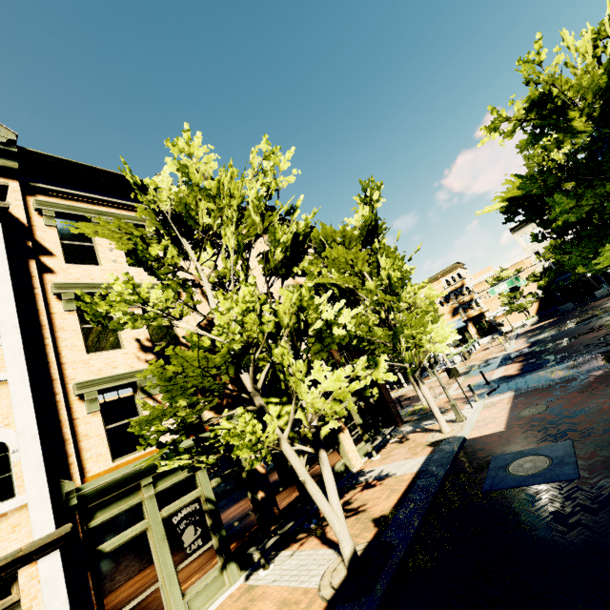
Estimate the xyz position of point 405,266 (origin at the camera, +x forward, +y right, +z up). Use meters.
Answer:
(17.06, 5.63, 2.16)

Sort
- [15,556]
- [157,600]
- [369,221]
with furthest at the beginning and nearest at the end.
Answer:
1. [369,221]
2. [157,600]
3. [15,556]

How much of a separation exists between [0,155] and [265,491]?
42.6 feet

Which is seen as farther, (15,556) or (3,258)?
(3,258)

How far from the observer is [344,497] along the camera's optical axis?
35.8 ft

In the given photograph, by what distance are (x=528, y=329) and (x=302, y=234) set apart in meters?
39.1

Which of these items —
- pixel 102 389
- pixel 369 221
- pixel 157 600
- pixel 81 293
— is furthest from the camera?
pixel 369 221

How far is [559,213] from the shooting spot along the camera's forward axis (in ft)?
33.9

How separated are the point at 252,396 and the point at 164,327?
17.8ft

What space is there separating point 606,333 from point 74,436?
25202 millimetres

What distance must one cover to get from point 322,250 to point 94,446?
10518 mm

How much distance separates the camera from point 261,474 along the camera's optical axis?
10039mm

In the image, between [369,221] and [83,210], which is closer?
[83,210]

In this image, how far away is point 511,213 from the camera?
1734 centimetres

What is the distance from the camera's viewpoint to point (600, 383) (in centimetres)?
1082

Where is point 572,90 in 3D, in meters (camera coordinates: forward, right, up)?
(8.27, 7.25, 5.83)

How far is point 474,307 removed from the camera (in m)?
45.8

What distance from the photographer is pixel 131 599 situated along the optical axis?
10422 millimetres

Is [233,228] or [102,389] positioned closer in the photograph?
[233,228]

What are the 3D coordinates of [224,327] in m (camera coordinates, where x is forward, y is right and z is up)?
(5.54, -1.46, -0.41)

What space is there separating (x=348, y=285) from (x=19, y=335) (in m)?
11.2

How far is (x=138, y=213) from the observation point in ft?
28.0

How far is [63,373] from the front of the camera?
26.1ft
